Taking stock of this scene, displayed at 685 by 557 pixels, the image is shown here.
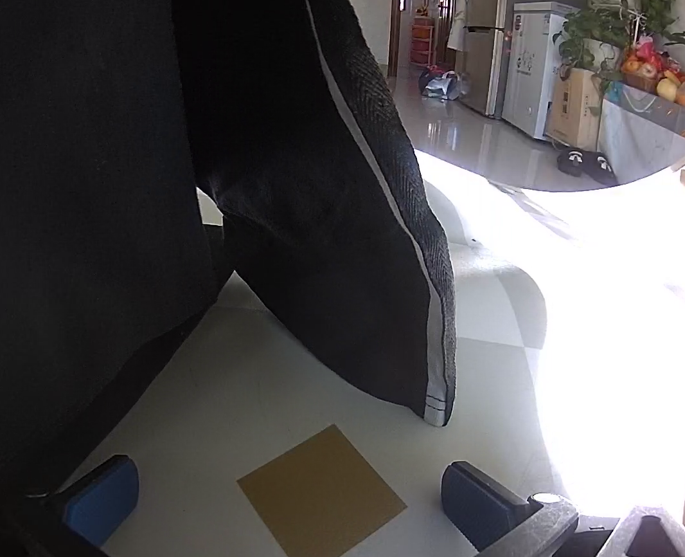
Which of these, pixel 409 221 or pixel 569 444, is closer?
pixel 409 221

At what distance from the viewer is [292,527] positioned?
13.1cm

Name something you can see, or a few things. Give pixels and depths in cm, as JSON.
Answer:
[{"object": "tablecloth", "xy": [489, 395], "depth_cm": 19.0}, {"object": "fridge", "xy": [489, 4], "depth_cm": 246.7}]

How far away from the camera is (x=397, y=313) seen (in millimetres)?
159

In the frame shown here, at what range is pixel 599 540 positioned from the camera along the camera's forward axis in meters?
0.075

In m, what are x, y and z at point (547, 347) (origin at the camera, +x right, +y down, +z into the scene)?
(0.103, 0.031, 0.222)

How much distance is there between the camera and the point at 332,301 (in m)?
0.177

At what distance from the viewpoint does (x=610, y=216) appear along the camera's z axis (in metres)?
0.594

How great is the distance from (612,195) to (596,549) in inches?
27.70

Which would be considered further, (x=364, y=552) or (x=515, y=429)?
(x=515, y=429)

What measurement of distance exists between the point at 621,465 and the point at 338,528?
0.392 feet

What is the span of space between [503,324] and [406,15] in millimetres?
4696

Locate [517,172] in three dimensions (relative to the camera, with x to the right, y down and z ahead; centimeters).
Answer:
(70.3, -43.8, 180.7)

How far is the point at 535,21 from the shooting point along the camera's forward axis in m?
2.048

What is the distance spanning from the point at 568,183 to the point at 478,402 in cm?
174.2

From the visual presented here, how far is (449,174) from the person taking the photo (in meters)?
0.619

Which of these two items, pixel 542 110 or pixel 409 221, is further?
pixel 542 110

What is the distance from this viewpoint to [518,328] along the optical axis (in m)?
0.233
